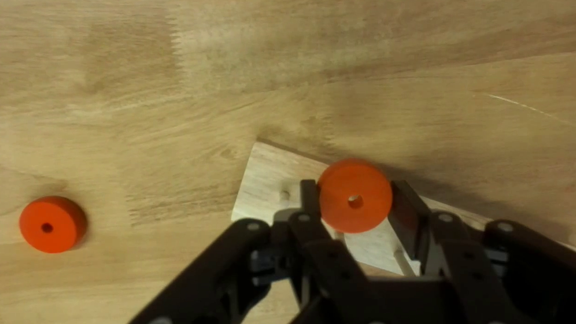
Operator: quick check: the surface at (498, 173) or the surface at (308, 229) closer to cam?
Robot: The surface at (308, 229)
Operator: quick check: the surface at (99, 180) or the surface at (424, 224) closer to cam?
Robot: The surface at (424, 224)
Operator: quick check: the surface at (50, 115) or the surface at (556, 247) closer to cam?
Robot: The surface at (556, 247)
